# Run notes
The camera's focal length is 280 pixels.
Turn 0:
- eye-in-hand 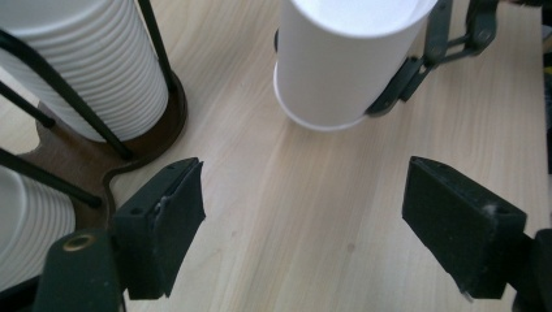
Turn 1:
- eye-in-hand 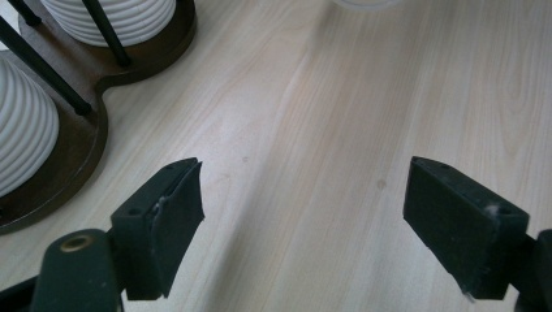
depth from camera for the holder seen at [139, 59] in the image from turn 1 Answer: 6.9 inches, roughly.
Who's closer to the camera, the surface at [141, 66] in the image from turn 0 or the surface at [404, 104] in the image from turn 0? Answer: It looks like the surface at [141, 66] in the image from turn 0 is nearer.
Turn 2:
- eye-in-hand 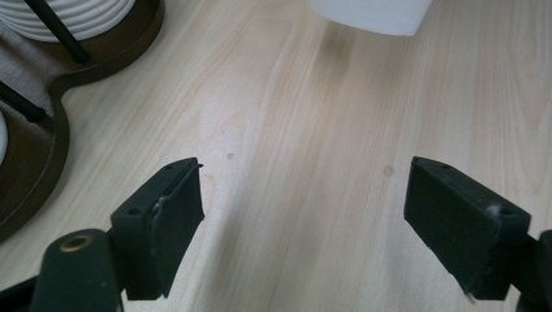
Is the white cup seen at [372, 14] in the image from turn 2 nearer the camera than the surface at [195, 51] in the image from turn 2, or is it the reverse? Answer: The closer one is the white cup seen at [372, 14] in the image from turn 2.
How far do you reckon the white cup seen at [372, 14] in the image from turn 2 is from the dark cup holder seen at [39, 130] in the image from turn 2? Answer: About 6.4 inches apart.
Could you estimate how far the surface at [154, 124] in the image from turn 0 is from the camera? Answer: 8.4 inches from the camera.
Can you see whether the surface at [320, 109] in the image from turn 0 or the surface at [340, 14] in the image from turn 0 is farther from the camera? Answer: It would be the surface at [320, 109] in the image from turn 0.
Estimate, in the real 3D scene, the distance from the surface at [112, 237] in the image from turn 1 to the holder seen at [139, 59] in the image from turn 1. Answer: Looks like 5.7 inches.
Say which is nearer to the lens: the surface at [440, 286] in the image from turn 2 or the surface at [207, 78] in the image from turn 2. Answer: The surface at [440, 286] in the image from turn 2.
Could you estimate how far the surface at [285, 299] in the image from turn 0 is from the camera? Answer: About 7.3 inches from the camera.
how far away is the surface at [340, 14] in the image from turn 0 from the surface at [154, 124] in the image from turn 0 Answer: Just about 6.3 inches.
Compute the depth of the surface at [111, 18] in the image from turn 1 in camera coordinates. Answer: 6.1 inches or so.
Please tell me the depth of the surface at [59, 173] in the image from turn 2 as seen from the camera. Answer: It's about 5.3 inches away.
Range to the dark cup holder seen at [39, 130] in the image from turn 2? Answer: Its depth is about 5.2 inches.
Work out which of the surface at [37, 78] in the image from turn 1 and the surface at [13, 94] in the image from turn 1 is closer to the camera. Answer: The surface at [13, 94] in the image from turn 1 is closer.
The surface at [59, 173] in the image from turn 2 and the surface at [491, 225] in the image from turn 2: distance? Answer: It comes to 6.7 inches.
